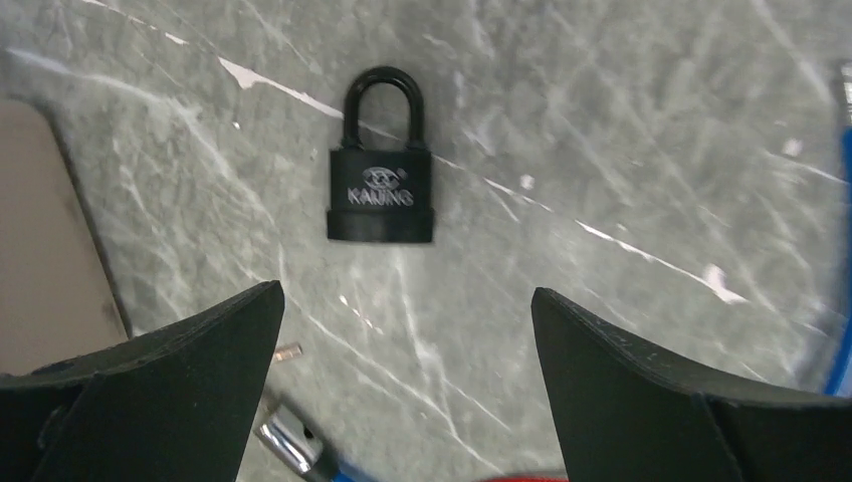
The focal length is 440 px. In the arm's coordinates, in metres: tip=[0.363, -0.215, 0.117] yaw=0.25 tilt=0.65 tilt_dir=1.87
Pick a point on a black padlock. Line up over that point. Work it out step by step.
Black padlock: pixel (380, 211)
Where the gripper would land: (420, 241)
Error right in the picture ≈ -0.020 m
Error up in the picture ≈ 0.015 m
Picture right, in the arm's axes = (cos(yaw), sin(yaw)) = (cos(0.25), sin(0.25)) = (0.969, 0.247)
Picture up, in the arm's axes = (-sin(yaw), cos(yaw)) = (-0.247, 0.969)
Move = error right · picture right + error up · picture up = -0.020 · (0.969, 0.247) + 0.015 · (-0.247, 0.969) = (-0.023, 0.010) m
New position = tip + move = (0.363, -0.215) + (-0.023, 0.010) = (0.340, -0.205) m
Length of the move = √((-0.023)² + 0.010²) = 0.025 m
Lined up before the move (within 0.02 m)? 0.025 ≥ 0.02, so no
